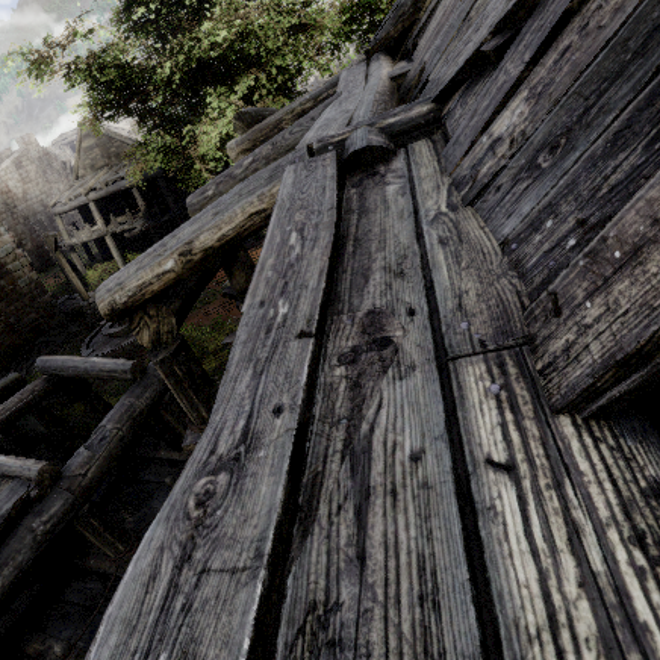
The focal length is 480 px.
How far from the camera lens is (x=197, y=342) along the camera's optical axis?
1481 cm

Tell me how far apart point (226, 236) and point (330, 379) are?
261 cm

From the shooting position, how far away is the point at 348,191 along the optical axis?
2844 millimetres

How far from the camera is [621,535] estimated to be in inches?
38.4

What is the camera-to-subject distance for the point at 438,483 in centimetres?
117

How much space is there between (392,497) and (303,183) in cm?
218

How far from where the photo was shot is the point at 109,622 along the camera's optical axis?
1106 millimetres

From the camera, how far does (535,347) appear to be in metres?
1.37

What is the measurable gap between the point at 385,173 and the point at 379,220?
633 millimetres

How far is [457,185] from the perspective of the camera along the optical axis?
2.32 metres

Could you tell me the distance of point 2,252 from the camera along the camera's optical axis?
2034cm

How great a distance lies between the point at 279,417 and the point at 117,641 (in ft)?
2.06

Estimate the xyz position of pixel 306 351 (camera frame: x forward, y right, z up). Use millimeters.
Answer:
(1607, -85, -64)

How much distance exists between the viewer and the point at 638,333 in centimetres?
107

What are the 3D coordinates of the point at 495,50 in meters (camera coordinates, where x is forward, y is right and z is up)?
(2.48, 0.85, 1.45)

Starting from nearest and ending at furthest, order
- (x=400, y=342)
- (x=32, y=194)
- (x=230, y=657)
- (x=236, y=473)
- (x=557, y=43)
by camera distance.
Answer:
(x=230, y=657) → (x=236, y=473) → (x=400, y=342) → (x=557, y=43) → (x=32, y=194)

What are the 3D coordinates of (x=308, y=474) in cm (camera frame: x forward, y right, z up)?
(130, -7, -36)

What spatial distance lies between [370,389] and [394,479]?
0.31 m

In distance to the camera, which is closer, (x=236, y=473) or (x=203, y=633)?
(x=203, y=633)

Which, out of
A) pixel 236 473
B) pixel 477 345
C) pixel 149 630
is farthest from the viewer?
pixel 477 345

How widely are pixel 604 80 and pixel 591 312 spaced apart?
913mm

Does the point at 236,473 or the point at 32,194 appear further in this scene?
the point at 32,194

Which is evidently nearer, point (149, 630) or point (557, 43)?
point (149, 630)
